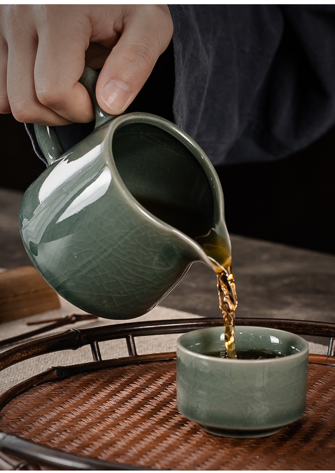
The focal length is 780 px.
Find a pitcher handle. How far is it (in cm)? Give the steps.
Pixel: (49, 131)
Opposite edges: (43, 153), (98, 75)
Span in pixels = sqrt((98 - 43)**2 + (153 - 75)**2) = 95 px
True span ~ 5.0 cm
Distance = focal length * true span / span in pixels = 780 * 5.0 / 95 = 41.1 cm
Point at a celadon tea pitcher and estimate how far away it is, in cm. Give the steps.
Pixel: (122, 211)
Opposite edges: (63, 297), (181, 130)
Span in pixels = sqrt((181 - 63)**2 + (297 - 130)**2) = 204 px
True span ~ 9.6 cm
Distance = focal length * true span / span in pixels = 780 * 9.6 / 204 = 36.7 cm
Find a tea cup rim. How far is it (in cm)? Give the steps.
Pixel: (244, 361)
Opposite edges: (177, 347), (308, 348)
Span in pixels = sqrt((308 - 177)**2 + (348 - 347)**2) = 131 px
True span ~ 5.8 cm
Distance = focal length * true span / span in pixels = 780 * 5.8 / 131 = 34.5 cm
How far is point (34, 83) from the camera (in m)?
0.384
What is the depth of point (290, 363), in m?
0.339
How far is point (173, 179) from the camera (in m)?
0.403
